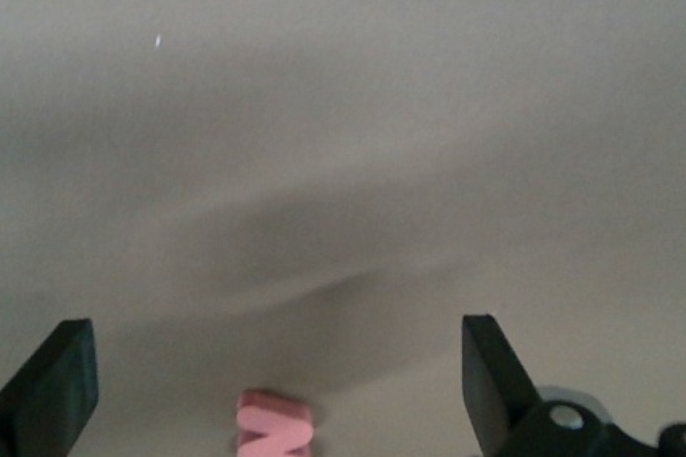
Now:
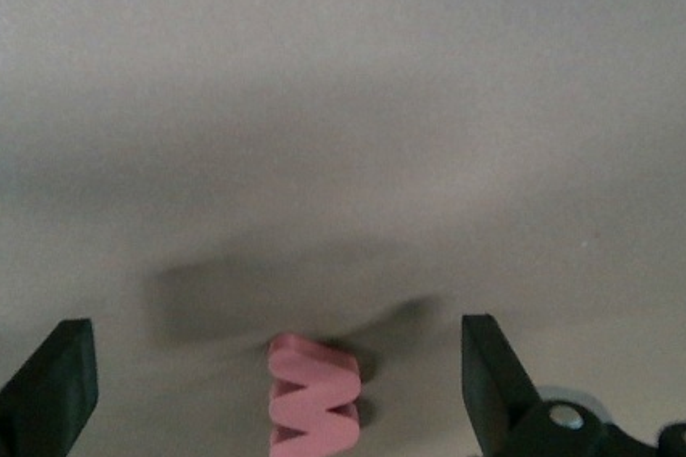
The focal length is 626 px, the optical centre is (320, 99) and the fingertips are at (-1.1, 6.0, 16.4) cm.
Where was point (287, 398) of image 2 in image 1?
[252, 444]
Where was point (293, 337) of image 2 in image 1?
[258, 393]
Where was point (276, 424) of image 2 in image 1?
out of view
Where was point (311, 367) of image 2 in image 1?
[272, 418]
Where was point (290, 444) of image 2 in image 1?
out of view
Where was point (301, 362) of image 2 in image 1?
[264, 415]
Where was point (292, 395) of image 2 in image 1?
[256, 442]
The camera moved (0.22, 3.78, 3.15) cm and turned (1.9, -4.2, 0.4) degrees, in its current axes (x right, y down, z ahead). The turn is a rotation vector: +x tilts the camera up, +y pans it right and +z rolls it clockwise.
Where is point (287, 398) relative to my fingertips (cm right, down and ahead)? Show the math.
Same point in image 1: (252, 444)
Lens distortion: small
Without the rotation = (252, 444) rotated by (-1.9, 4.2, -0.4) degrees = (300, 470)
Shift in y = 470 - 398 = 72 px
Pixels from centre = 470 - 99 = 371 px
Depth = (focal length * move down - pixels from centre * move ahead) / shift = (626 * 3.78 - 371 * 3.15) / 72 = (2366.28 - 1168.65) / 72 = 1197.63 / 72 = 16.6 cm
Right of the camera = (x - centre x) * depth / focal length = (287 - 320) * 16.6 / 626 = -0.9 cm
Down from the camera = (y - centre y) * depth / focal length = (398 - 99) * 16.6 / 626 = 7.9 cm
From the fingertips = (right, down, depth) - fingertips = (-0.9, 7.9, 16.6) - (-1.1, 6.0, 16.4) = (0.2, 1.9, 0.2) cm
If I closed now, would that point be between the fingertips? no
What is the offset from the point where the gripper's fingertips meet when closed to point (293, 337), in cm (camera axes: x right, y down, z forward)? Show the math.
Same point in image 1: (258, 393)
Lens distortion: small
Without the rotation = (258, 393) rotated by (-1.9, 4.2, -0.4) degrees = (306, 418)
Shift in y = 418 - 337 = 81 px
Pixels from centre = 418 - 99 = 319 px
Depth = (focal length * move down - pixels from centre * move ahead) / shift = (626 * 3.78 - 319 * 3.15) / 81 = (2366.28 - 1004.85) / 81 = 1361.43 / 81 = 16.8 cm
Right of the camera = (x - centre x) * depth / focal length = (293 - 320) * 16.8 / 626 = -0.7 cm
Down from the camera = (y - centre y) * depth / focal length = (337 - 99) * 16.8 / 626 = 6.4 cm
From the fingertips = (right, down, depth) - fingertips = (-0.7, 6.4, 16.8) - (-1.1, 6.0, 16.4) = (0.4, 0.4, 0.4) cm
If I closed now, would that point be between the fingertips? yes
